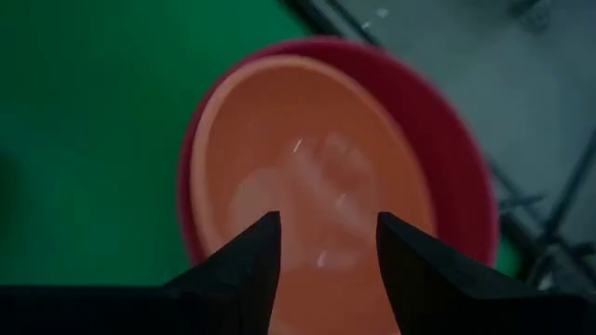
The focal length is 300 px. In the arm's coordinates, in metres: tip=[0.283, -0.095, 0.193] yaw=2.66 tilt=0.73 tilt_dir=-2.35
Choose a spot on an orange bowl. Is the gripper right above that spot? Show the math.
Orange bowl: pixel (307, 186)
Going straight down, the gripper lands at: (259, 252)
Offset right in the image: about 0.035 m
Offset up in the image: about 0.056 m
Image right, in the arm's axes = (cos(yaw), sin(yaw)) = (cos(2.66), sin(2.66)) = (-0.886, 0.463)
Image up, in the arm's axes = (-sin(yaw), cos(yaw)) = (-0.463, -0.886)
Move = offset right * image right + offset up * image up = 0.035 * (-0.886, 0.463) + 0.056 * (-0.463, -0.886) = (-0.057, -0.033) m
New position = tip + move = (0.283, -0.095) + (-0.057, -0.033) = (0.226, -0.128) m
Length of the move = sqrt((-0.057)^2 + (-0.033)^2) = 0.066 m
Lined up (within 0.02 m)? 0.066 >= 0.02, so no
